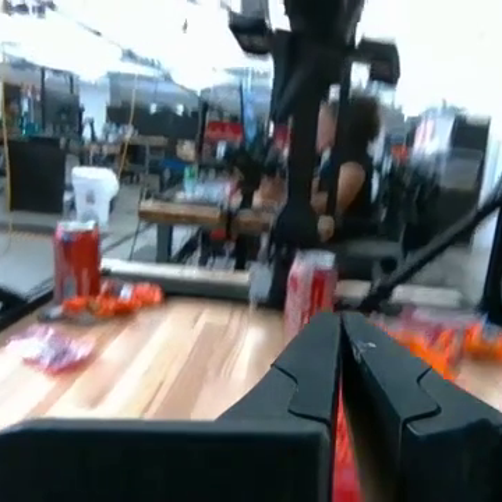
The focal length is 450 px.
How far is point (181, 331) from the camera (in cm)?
63.8
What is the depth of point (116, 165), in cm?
519.5
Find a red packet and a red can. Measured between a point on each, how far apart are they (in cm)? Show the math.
Red packet: pixel (52, 350), depth: about 54.0 cm
Red can: pixel (77, 236), depth: about 65.4 cm
Gap across the image: about 14.5 cm
Depth gap = 65.4 - 54.0 = 11.4 cm
Total distance = sqrt(gap across the image^2 + depth gap^2) = sqrt(14.5^2 + 11.4^2) = 18.4 cm
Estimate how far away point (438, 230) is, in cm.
201.8
